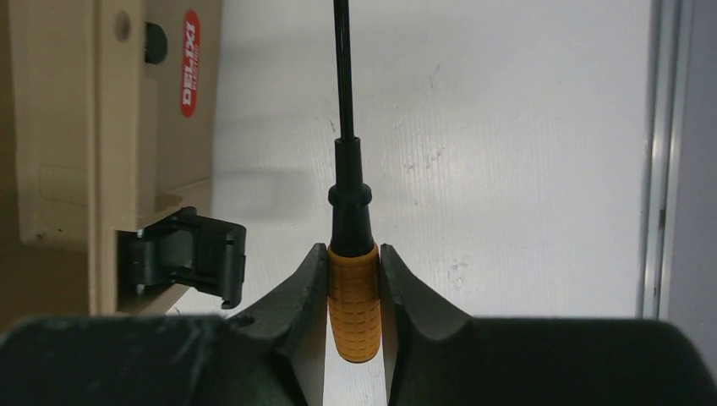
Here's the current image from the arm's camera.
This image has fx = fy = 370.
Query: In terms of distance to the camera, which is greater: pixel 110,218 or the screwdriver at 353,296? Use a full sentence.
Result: When pixel 110,218 and the screwdriver at 353,296 are compared by camera distance, the farther is pixel 110,218.
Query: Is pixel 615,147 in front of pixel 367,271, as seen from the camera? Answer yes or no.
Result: No
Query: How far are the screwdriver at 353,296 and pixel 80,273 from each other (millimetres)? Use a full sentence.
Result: The direct distance between the screwdriver at 353,296 and pixel 80,273 works out to 328 millimeters.
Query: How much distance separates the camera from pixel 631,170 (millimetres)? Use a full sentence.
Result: The camera sees pixel 631,170 at a depth of 346 millimeters.
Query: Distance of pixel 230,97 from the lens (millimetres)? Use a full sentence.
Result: In this image, the depth of pixel 230,97 is roughly 347 millimeters.
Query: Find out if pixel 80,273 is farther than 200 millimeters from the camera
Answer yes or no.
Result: Yes
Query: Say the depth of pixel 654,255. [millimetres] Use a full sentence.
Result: Relative to the camera, pixel 654,255 sits at a depth of 366 millimeters.
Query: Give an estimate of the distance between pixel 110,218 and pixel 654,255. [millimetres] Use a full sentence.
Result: Pixel 110,218 and pixel 654,255 are 468 millimeters apart.
